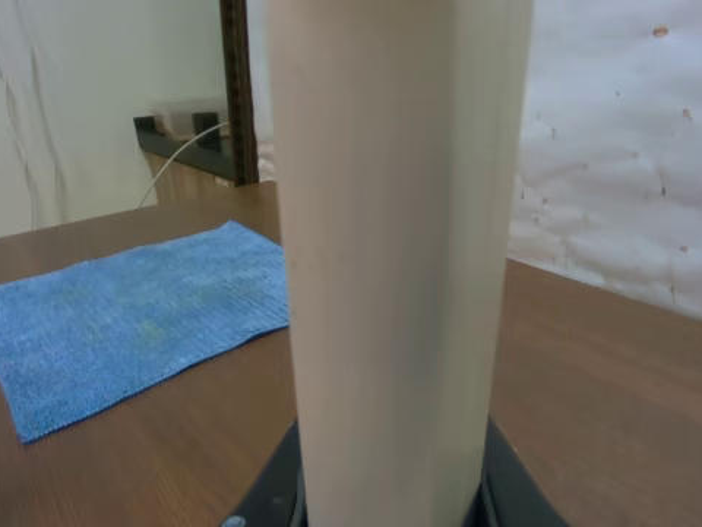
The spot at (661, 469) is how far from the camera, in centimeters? 27.1 cm.
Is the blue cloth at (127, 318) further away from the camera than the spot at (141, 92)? no
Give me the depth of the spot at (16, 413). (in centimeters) That's 36.0 cm.
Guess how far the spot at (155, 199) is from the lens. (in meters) It's 1.601 m away.
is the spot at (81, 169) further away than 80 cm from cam yes
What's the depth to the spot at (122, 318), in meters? The spot at (122, 318) sits about 0.475 m away.
